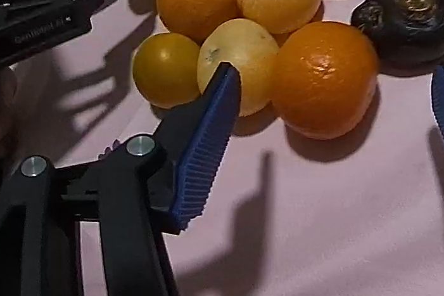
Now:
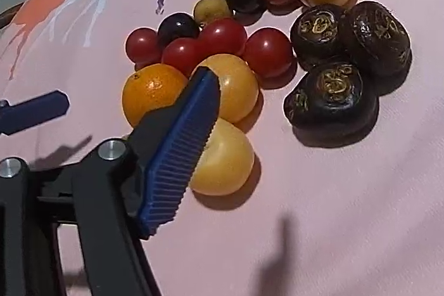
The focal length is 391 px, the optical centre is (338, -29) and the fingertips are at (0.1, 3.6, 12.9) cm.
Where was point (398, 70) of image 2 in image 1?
out of view
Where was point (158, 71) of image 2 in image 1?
out of view
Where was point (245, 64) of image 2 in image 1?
out of view
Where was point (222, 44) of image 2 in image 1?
out of view
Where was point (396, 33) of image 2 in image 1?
out of view
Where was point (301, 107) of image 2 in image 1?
[375, 22]
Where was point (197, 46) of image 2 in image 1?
out of view
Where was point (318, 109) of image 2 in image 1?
[396, 26]
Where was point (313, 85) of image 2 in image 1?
out of view
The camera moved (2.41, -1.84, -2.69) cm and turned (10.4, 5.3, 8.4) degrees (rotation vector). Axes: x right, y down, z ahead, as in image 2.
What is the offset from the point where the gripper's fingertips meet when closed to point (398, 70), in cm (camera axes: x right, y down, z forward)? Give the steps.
Same point in image 1: out of view, so can't triangulate
Depth by eye ~ 19.4 cm
Right of the camera ~ 3.1 cm
Down from the camera ~ 5.1 cm
Offset = (right, down, depth) - fingertips = (3.1, 5.1, 19.4) - (0.1, 3.6, 12.9) = (3.0, 1.5, 6.5) cm
Between the fingers? no
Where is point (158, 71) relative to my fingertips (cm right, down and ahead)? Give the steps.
Same point in image 1: out of view, so can't triangulate
Depth by eye ~ 20.8 cm
Right of the camera ~ -10.6 cm
Down from the camera ~ 5.9 cm
Offset = (right, down, depth) - fingertips = (-10.6, 5.9, 20.8) - (0.1, 3.6, 12.9) = (-10.7, 2.3, 7.9) cm
Between the fingers? no
